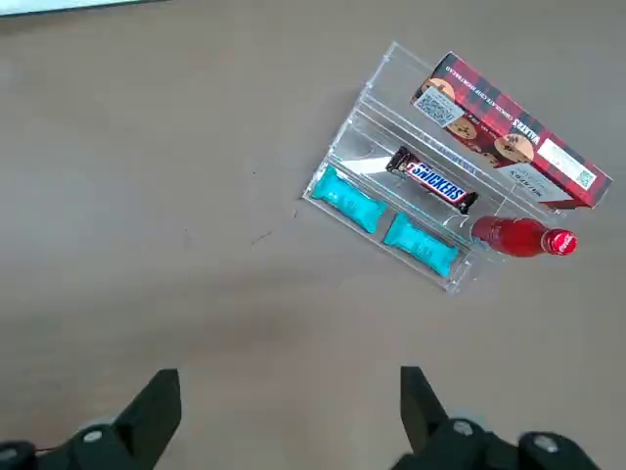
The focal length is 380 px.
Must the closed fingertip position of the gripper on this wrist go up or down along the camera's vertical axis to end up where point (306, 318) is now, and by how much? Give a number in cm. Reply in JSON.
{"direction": "down", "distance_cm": 9.1}

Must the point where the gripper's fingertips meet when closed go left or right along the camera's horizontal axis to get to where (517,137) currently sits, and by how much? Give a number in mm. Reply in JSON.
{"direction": "right", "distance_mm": 236}

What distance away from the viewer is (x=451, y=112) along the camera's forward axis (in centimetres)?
44.5

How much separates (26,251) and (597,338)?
1.027 m

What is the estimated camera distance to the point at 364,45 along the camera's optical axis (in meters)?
0.639

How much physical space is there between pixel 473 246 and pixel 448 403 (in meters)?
0.300

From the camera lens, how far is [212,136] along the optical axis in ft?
2.123

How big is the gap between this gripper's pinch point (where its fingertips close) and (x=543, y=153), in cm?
40.4

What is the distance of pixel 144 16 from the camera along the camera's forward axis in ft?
2.071

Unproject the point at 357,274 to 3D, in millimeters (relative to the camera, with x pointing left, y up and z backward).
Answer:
(-76, -67, -668)

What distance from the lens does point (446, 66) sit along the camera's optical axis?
1.363 feet

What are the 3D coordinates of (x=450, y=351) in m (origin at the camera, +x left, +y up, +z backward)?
(-0.245, -0.206, -0.680)

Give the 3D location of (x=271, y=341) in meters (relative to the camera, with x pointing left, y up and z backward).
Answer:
(0.076, -0.186, -0.675)

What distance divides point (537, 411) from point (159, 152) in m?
0.821

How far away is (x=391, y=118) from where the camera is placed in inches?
19.85

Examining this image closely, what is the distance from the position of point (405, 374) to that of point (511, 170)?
16.56 inches

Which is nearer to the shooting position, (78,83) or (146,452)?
(146,452)

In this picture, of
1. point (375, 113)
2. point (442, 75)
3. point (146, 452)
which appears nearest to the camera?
point (146, 452)

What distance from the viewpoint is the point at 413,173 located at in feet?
1.848

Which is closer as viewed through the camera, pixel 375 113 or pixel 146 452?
pixel 146 452

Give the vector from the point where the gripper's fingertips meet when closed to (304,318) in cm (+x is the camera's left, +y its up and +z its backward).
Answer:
(0.8, -9.1, -51.7)

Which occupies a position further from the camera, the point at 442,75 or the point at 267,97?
the point at 267,97

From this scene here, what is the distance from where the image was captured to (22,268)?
65.8cm

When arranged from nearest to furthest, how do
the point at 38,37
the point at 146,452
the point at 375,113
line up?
1. the point at 146,452
2. the point at 375,113
3. the point at 38,37

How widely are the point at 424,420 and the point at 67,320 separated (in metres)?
0.737

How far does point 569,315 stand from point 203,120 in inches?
28.86

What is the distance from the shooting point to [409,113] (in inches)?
19.77
